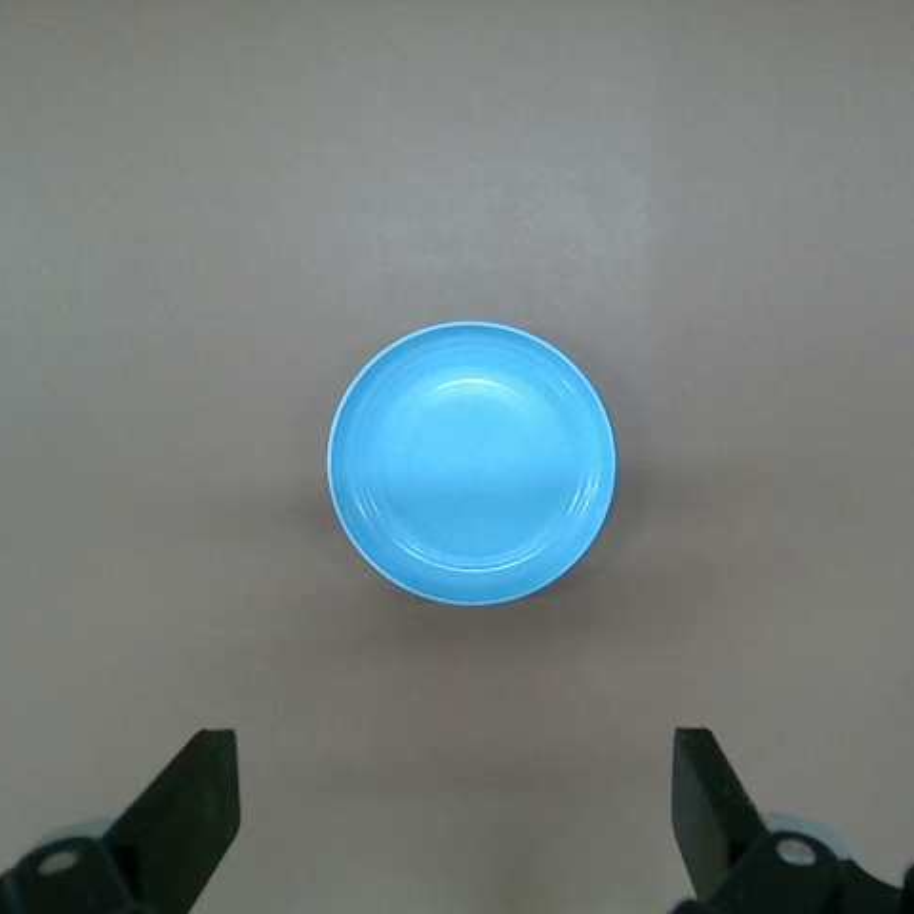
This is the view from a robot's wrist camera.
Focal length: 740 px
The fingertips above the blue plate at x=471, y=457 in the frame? no
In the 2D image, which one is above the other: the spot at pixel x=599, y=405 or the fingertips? the spot at pixel x=599, y=405
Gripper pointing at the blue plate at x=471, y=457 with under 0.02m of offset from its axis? no
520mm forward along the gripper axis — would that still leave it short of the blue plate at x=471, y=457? no
